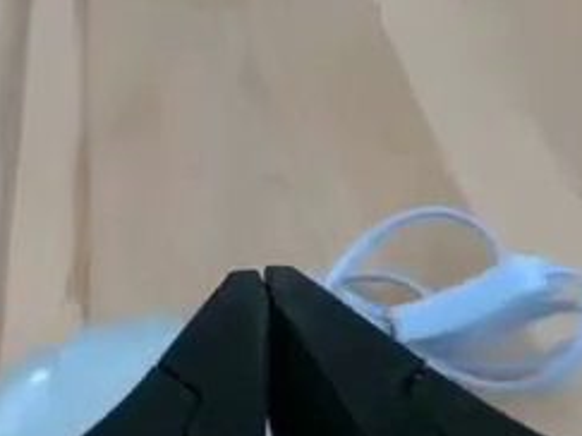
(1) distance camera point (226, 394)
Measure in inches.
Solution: 2.7in.
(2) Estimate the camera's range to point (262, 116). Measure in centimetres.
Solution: 44.1cm.
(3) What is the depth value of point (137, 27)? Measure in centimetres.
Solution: 52.2cm.
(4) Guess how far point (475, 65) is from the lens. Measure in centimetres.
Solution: 43.6cm.
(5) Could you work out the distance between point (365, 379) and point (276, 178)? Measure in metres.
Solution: 0.338m.
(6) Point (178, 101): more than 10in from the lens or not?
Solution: Yes.
